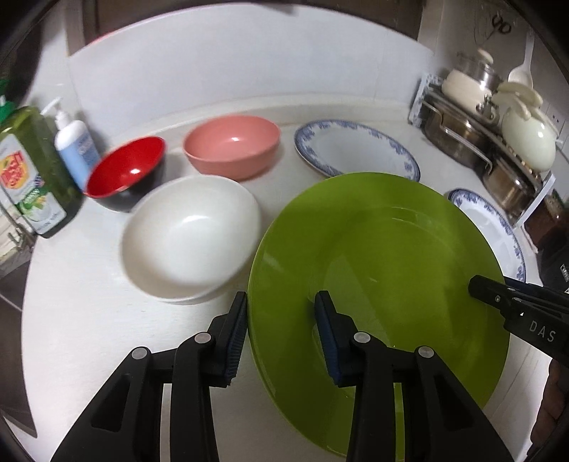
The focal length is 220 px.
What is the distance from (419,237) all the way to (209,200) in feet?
0.646

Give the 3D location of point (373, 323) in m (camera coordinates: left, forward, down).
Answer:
(-0.058, 0.123, 0.052)

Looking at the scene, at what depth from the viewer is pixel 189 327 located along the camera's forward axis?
170 millimetres

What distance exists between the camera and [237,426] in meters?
0.123

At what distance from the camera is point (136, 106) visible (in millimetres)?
246

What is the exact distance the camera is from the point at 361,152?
1.118 feet

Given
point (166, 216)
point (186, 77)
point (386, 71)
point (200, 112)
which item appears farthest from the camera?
point (386, 71)

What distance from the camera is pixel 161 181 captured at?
0.239 meters

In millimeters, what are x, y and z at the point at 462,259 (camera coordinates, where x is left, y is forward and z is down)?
(-154, 140, 16)

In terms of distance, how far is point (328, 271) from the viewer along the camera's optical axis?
137 millimetres

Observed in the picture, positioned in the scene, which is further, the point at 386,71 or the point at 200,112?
the point at 386,71

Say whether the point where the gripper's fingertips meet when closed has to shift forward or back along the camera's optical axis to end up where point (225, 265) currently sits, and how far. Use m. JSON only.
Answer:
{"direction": "forward", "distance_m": 0.076}

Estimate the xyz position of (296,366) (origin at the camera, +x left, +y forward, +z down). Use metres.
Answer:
(-0.007, 0.096, 0.063)

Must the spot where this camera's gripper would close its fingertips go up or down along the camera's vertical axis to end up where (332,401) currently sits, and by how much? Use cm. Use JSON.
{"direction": "down", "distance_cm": 4.8}

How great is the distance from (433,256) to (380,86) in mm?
442

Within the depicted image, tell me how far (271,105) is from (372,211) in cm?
30.1

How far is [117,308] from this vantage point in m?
0.170

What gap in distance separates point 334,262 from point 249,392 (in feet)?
0.402

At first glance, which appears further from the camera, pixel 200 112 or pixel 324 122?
pixel 324 122

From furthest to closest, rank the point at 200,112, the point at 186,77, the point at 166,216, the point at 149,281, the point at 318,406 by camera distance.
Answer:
the point at 200,112 > the point at 186,77 > the point at 166,216 > the point at 149,281 > the point at 318,406

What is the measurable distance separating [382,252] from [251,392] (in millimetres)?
149

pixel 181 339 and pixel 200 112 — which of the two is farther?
pixel 200 112

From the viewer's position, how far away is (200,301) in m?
0.151

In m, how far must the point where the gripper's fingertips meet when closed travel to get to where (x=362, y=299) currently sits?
0.053

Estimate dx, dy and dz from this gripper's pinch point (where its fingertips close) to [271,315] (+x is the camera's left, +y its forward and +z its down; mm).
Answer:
(5, -22, 3)

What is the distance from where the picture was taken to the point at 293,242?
13.4 cm

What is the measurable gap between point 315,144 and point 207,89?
0.679 feet
